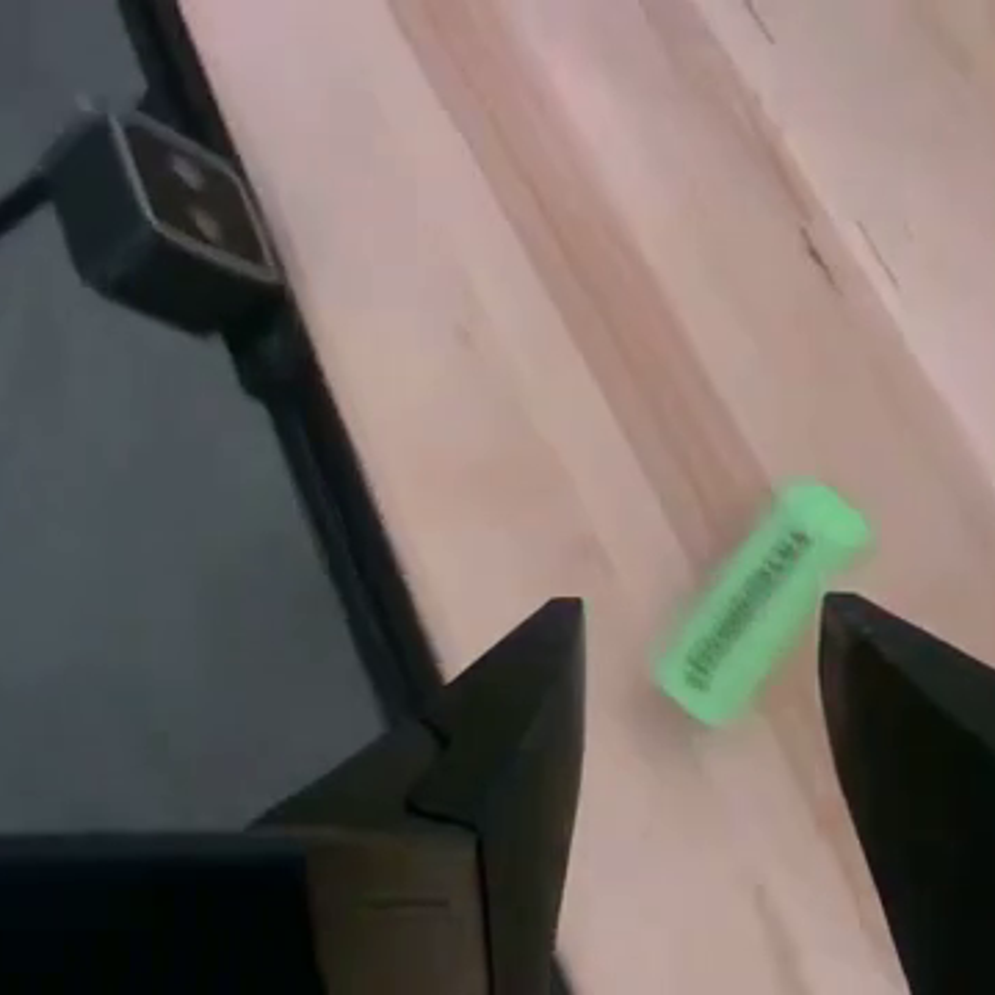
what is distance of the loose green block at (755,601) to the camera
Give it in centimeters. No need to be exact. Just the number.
20

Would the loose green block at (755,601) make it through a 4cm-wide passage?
Yes.

